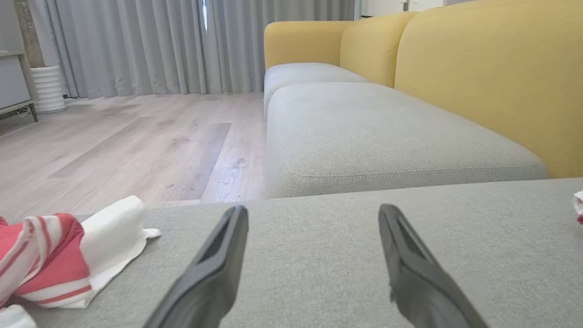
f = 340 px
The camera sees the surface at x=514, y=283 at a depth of 9.4 inches.
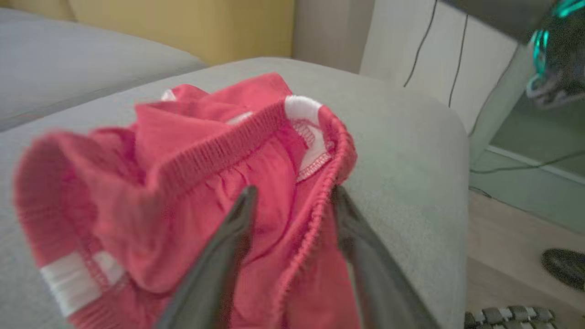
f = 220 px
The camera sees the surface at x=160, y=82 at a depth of 15.5 inches.
